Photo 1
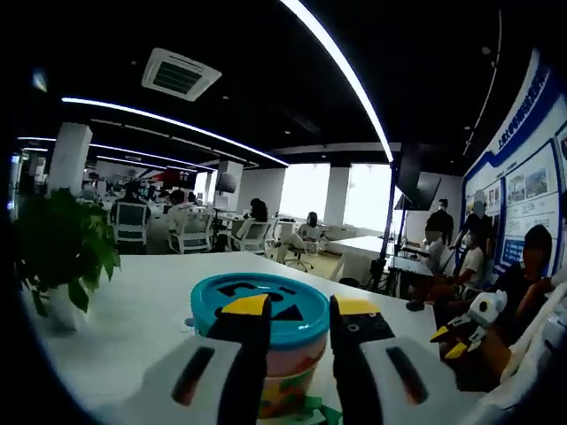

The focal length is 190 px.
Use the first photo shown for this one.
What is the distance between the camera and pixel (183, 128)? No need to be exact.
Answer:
Relative to the camera, pixel (183, 128) sits at a depth of 3.7 metres.
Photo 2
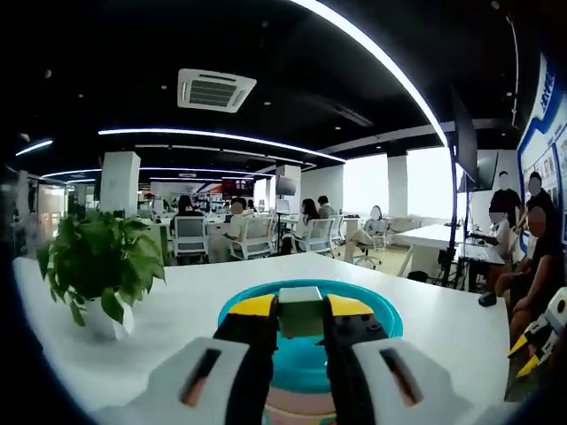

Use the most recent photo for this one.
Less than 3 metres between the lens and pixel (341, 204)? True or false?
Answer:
False
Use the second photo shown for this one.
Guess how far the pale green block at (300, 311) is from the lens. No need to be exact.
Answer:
Seen from the camera, the pale green block at (300, 311) lies at a depth of 0.1 metres.
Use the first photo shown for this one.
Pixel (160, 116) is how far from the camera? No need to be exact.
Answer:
The distance between the lens and pixel (160, 116) is 2.5 metres.
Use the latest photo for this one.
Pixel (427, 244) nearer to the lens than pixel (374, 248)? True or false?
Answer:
True
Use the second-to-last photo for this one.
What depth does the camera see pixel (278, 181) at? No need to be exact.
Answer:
The estimated depth of pixel (278, 181) from the camera is 5.9 metres.
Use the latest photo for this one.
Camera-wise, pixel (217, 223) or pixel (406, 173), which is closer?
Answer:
Looking at pixel (217, 223) and pixel (406, 173), what sits nearer the lens is pixel (217, 223).
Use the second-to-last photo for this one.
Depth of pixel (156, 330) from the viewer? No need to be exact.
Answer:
Relative to the camera, pixel (156, 330) sits at a depth of 0.3 metres.
